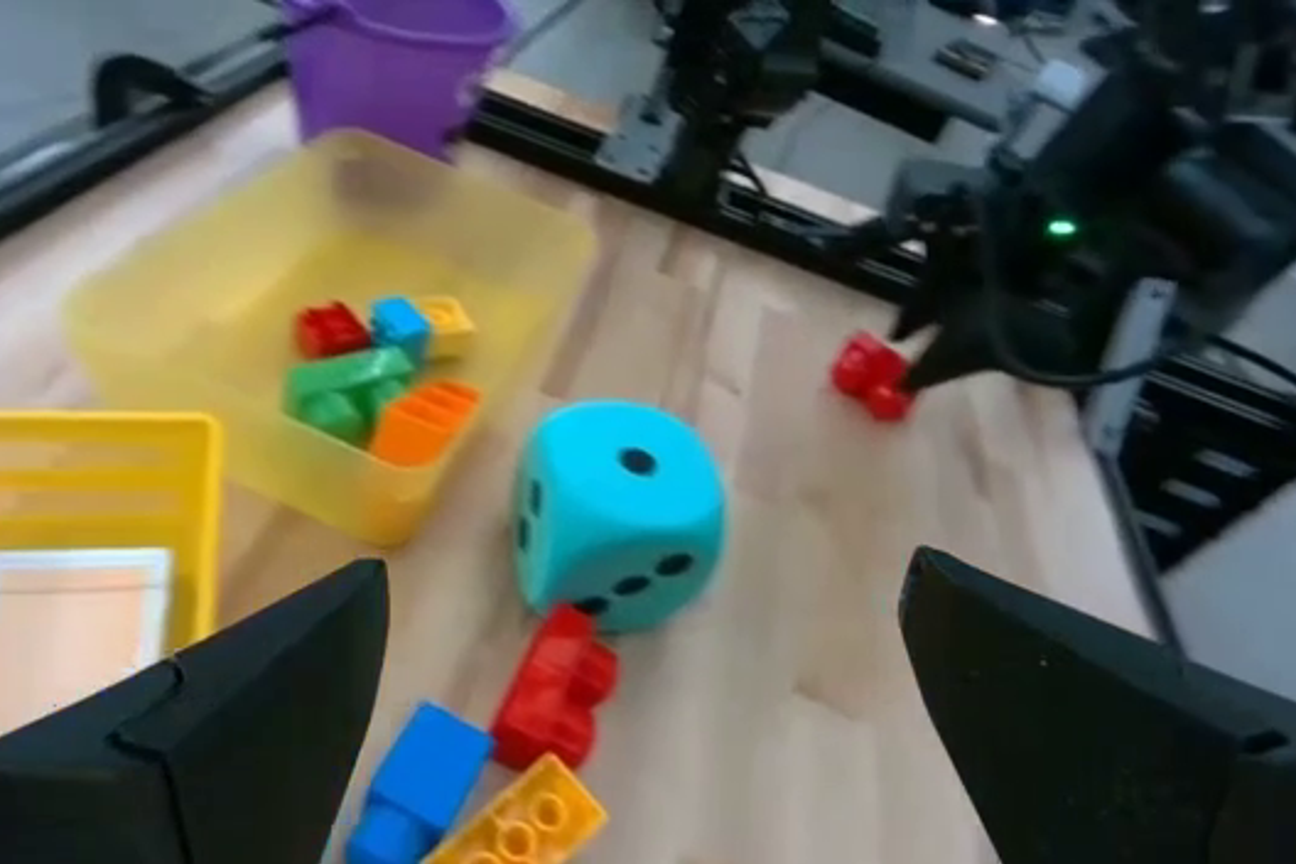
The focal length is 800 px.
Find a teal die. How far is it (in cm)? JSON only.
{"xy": [619, 494], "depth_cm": 33.3}
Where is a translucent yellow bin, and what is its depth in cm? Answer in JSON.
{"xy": [362, 222], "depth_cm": 55.2}
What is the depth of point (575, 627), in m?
0.339
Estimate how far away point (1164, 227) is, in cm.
40.6
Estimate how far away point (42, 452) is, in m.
0.318
